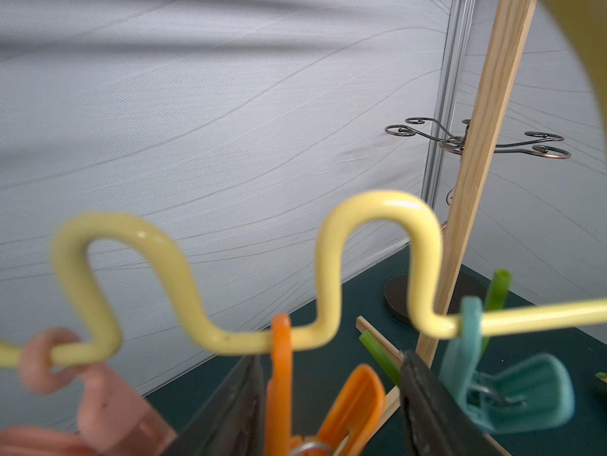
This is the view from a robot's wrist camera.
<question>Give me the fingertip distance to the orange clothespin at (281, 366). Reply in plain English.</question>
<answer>The orange clothespin at (281, 366) is located 0.023 metres from the end effector's fingertips.</answer>
